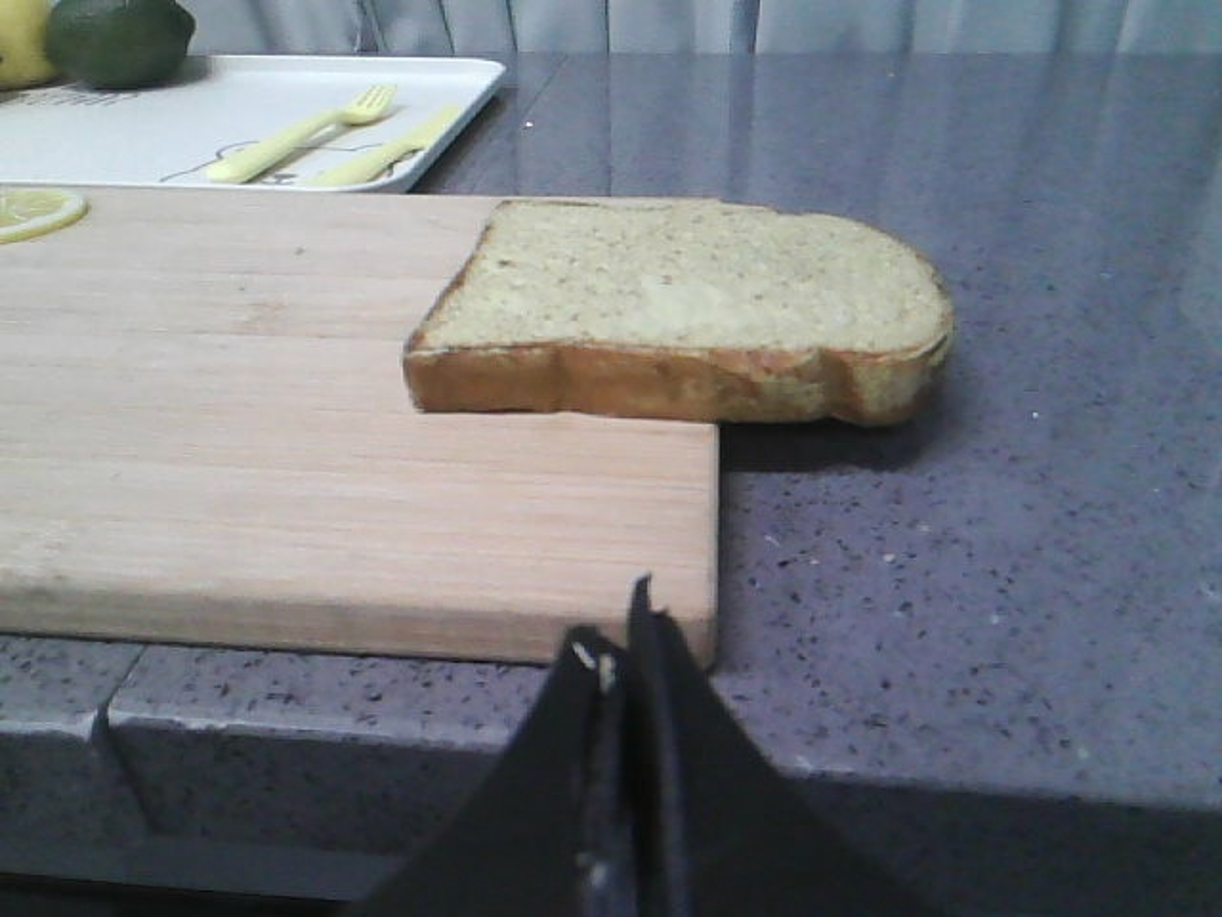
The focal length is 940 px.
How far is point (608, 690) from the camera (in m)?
0.09
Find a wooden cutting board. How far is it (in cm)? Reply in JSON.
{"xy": [226, 476], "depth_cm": 22.4}
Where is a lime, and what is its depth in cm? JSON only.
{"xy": [107, 42], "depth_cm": 58.2}
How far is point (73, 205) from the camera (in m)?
0.38
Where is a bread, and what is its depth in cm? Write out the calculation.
Position in the image: (680, 310)
Edge pixels: (438, 300), (951, 321)
Apparent size = sqrt((951 - 438)^2 + (321 - 300)^2) = 513 px
Physical size ≈ 14.0 cm
Distance = focal length * physical size / apparent size = 940 * 14.0 / 513 = 25.7 cm
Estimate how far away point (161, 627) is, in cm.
19.8
